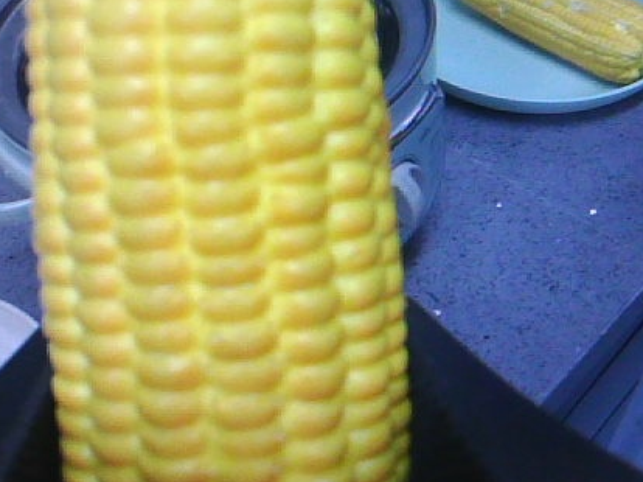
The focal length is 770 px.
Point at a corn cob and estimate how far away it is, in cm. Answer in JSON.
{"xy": [219, 178], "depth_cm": 8.7}
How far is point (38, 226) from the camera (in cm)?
9.8
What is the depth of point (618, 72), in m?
0.506
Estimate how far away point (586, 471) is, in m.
0.073
